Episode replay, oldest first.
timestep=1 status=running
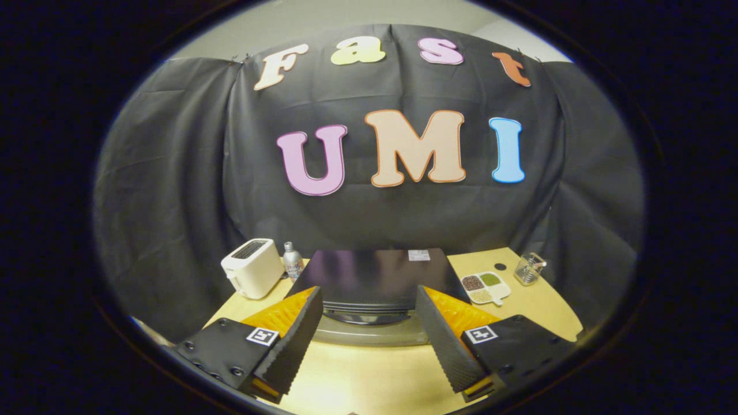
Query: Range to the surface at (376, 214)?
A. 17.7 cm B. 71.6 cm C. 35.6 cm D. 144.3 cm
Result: B
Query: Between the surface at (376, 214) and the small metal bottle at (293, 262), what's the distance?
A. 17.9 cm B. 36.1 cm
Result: B
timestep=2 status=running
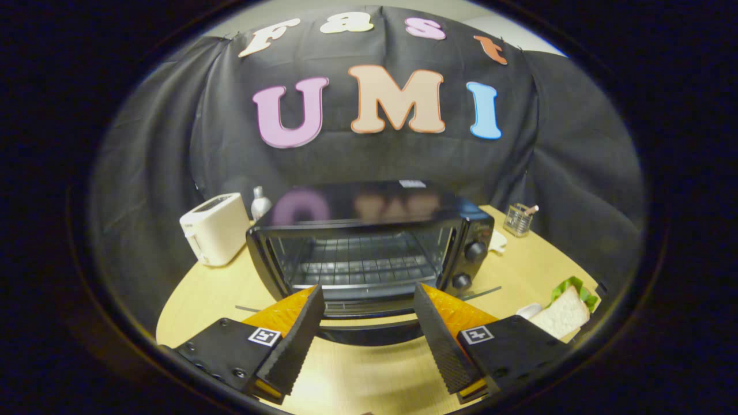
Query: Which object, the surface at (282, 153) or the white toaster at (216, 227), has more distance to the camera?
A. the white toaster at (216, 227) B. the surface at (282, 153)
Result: B
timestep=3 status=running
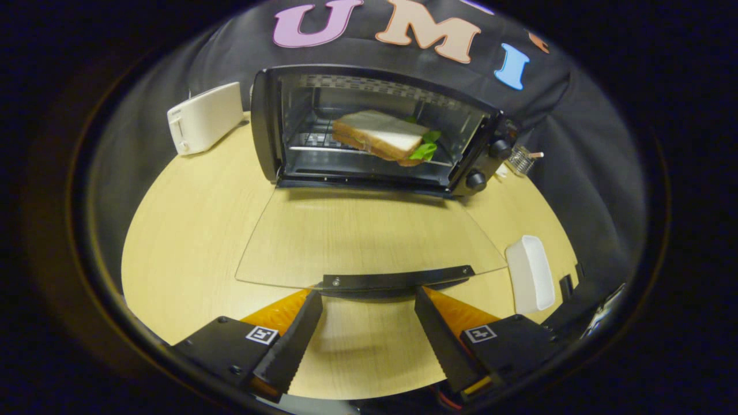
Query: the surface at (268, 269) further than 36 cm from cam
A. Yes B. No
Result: B
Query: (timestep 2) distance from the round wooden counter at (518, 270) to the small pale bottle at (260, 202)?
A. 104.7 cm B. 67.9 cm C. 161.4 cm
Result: B
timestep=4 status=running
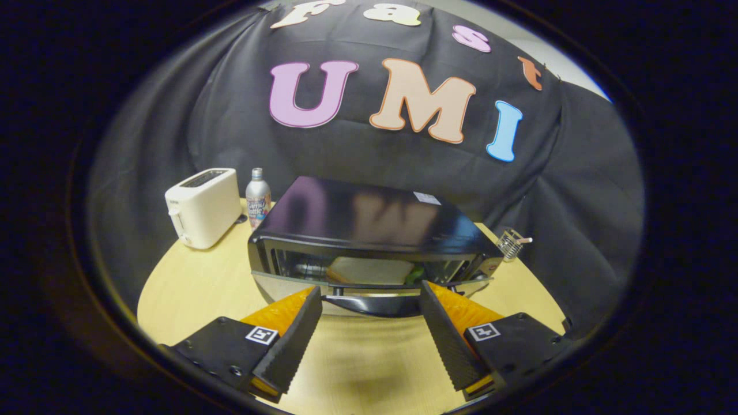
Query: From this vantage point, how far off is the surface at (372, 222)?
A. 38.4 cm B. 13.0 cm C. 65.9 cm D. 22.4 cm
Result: D
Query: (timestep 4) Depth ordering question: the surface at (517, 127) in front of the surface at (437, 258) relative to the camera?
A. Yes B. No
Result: B
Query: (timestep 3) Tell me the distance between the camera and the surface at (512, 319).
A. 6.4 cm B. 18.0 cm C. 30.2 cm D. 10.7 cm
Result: A
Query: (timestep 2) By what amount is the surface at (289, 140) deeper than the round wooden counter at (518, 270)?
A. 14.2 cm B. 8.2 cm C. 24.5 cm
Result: C
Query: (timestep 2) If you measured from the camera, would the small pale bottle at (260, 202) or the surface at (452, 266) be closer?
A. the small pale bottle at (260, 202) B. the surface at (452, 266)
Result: B
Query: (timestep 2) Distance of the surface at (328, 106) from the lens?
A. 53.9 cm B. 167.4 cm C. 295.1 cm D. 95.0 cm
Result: A
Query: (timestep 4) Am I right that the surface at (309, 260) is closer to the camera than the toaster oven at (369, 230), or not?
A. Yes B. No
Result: B
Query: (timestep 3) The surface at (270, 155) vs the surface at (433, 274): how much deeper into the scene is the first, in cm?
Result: 2.6 cm.
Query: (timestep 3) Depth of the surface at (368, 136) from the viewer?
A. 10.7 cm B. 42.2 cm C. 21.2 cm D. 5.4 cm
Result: C
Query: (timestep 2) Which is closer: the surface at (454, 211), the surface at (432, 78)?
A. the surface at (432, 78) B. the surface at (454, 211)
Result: B
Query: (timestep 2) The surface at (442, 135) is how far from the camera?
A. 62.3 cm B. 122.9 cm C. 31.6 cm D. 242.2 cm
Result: A
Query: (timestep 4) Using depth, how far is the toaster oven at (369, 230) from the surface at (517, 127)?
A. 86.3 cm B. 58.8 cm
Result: A
